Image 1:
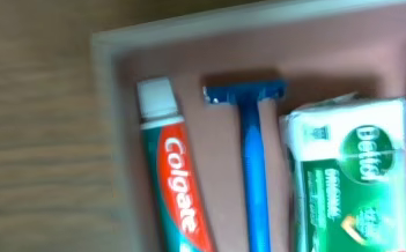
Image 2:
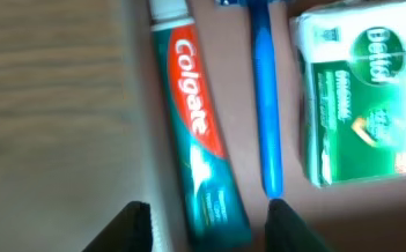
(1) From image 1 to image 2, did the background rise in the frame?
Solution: yes
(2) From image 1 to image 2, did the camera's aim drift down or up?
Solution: down
